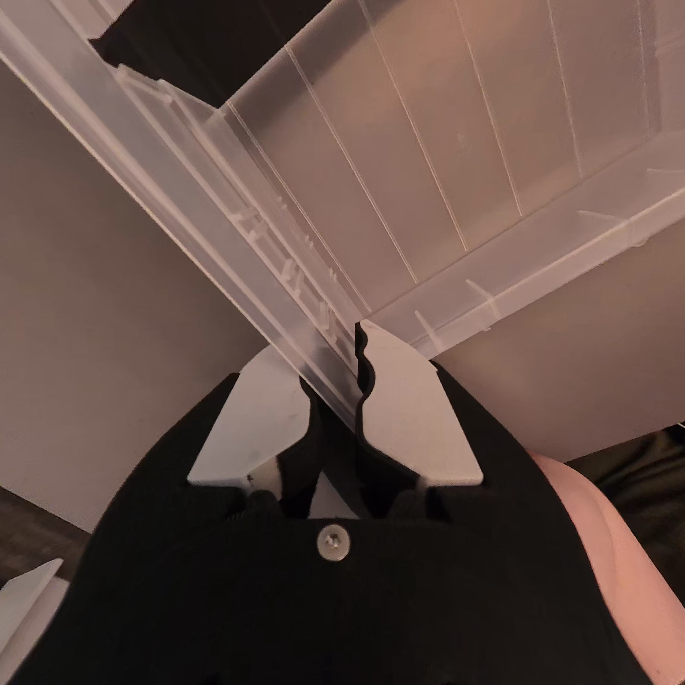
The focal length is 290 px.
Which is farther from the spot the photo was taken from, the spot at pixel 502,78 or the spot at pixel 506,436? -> The spot at pixel 502,78.
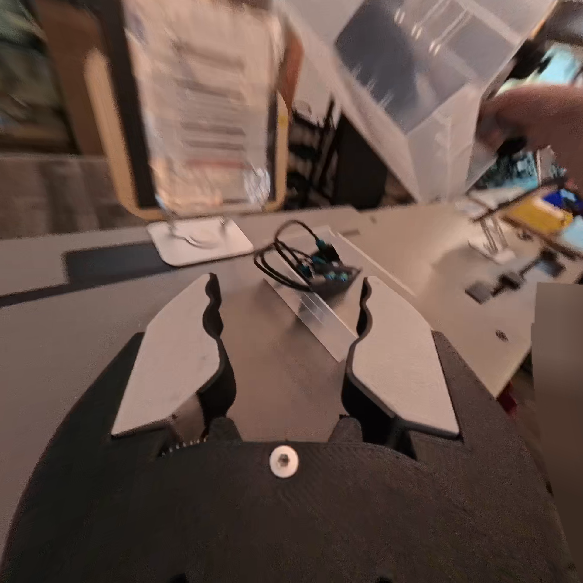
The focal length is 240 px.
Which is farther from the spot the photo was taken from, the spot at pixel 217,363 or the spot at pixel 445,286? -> The spot at pixel 445,286.
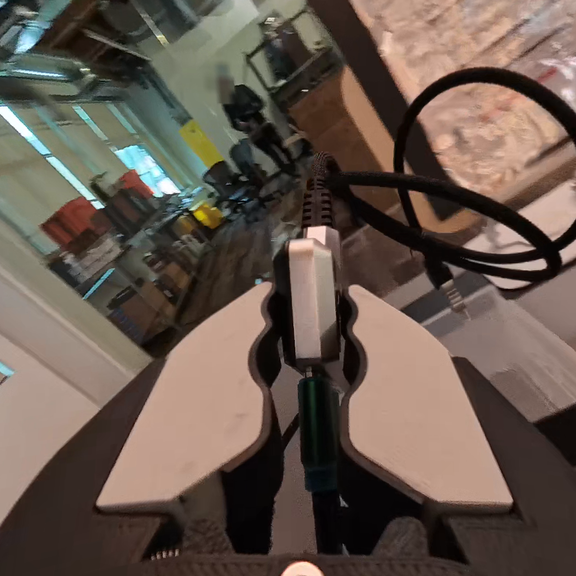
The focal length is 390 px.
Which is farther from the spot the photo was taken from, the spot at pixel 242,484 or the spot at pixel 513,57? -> The spot at pixel 513,57.
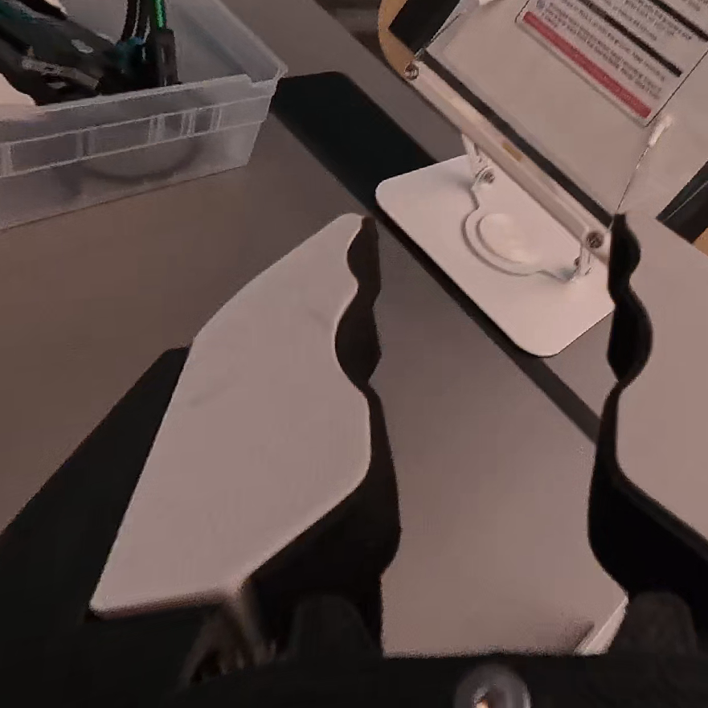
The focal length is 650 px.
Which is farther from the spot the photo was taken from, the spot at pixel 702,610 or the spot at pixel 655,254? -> The spot at pixel 655,254.
